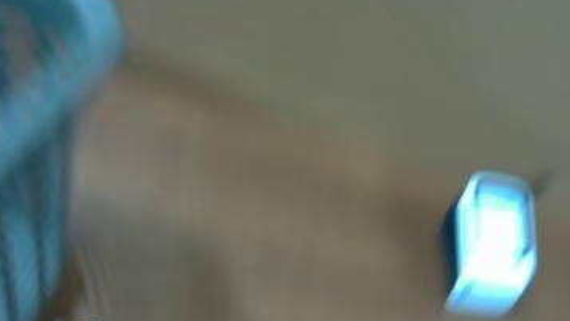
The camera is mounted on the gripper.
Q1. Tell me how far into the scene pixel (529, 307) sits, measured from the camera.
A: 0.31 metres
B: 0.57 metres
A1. B: 0.57 metres

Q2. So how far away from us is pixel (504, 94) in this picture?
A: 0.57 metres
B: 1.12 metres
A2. A: 0.57 metres

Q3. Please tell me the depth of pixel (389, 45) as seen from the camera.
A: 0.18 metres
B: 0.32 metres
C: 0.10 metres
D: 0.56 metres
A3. D: 0.56 metres

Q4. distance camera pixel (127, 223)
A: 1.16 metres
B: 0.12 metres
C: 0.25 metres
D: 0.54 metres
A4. D: 0.54 metres

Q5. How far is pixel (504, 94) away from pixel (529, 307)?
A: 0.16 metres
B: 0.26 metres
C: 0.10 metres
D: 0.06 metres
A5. B: 0.26 metres

